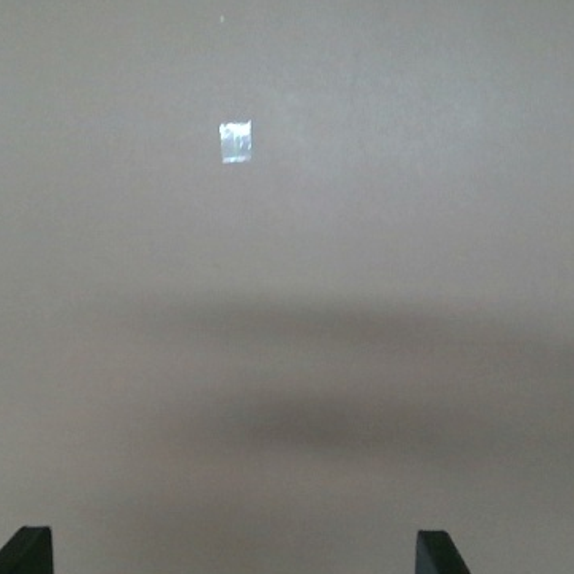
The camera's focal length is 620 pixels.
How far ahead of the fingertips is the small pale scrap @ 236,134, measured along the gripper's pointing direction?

About 33.7 centimeters

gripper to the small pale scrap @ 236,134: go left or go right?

Left

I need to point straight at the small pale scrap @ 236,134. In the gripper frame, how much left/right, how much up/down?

2.1 centimeters left / 17.1 centimeters up

